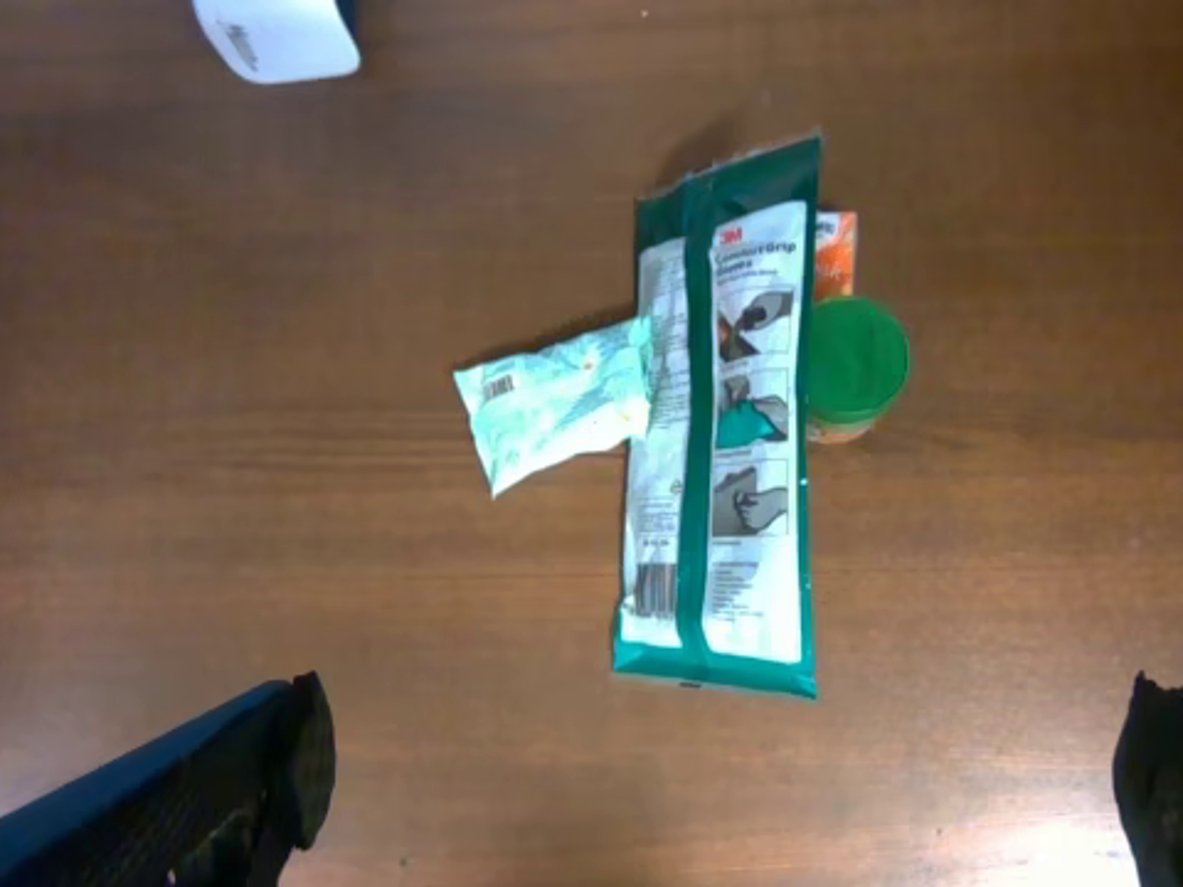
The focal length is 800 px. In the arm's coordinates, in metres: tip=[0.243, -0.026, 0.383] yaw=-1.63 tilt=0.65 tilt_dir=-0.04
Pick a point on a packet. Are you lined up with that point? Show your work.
Packet: pixel (715, 602)
Where the gripper would land if lowered vertically: (719, 645)
Gap right in the image ≈ -0.002 m
Gap up in the image ≈ 0.022 m
Image right, in the arm's axes = (cos(yaw), sin(yaw)) = (cos(-1.63), sin(-1.63)) = (-0.059, -0.998)
Image up, in the arm's axes = (-sin(yaw), cos(yaw)) = (0.998, -0.059)
Move = gap right × image right + gap up × image up = -0.002 × (-0.059, -0.998) + 0.022 × (0.998, -0.059) = (0.022, 0.001) m
Goal = tip + move = (0.243, -0.026) + (0.022, 0.001) = (0.265, -0.025) m
Length of the move = √(0.022² + 0.001²) = 0.022 m
Lined up (within 0.02 m)? 0.022 ≥ 0.02, so no
